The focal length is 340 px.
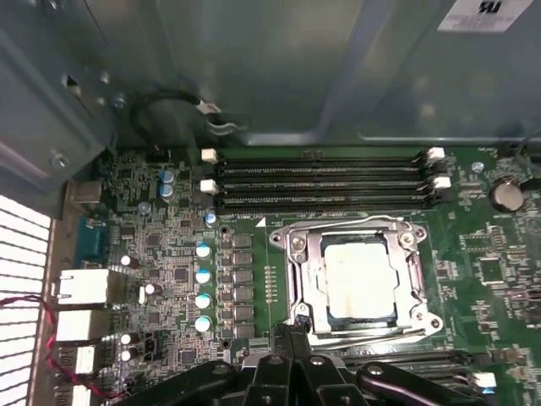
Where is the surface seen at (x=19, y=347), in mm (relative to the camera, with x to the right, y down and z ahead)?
(-107, 60, 141)

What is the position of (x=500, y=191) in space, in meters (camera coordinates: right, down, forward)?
(0.159, -0.011, 0.228)

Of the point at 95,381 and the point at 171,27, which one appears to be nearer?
the point at 171,27

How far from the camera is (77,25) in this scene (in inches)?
4.92

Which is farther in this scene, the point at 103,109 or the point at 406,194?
the point at 406,194

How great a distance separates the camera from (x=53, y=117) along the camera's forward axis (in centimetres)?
13.1

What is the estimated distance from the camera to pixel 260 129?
0.22 m

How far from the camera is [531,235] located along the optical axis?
8.96 inches

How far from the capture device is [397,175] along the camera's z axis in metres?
0.23

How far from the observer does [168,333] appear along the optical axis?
0.629 feet

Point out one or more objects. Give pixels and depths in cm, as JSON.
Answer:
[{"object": "metal-framed square socket", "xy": [298, 278], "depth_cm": 20.1}, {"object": "green motherboard", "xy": [168, 278], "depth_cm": 20.0}]

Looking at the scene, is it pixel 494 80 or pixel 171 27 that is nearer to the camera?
pixel 171 27

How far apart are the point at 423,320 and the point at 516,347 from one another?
0.212ft

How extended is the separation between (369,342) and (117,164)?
193 millimetres

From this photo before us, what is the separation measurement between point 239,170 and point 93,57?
10.6 centimetres

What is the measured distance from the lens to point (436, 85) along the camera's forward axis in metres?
0.18

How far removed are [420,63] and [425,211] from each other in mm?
103

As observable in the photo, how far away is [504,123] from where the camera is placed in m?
0.22
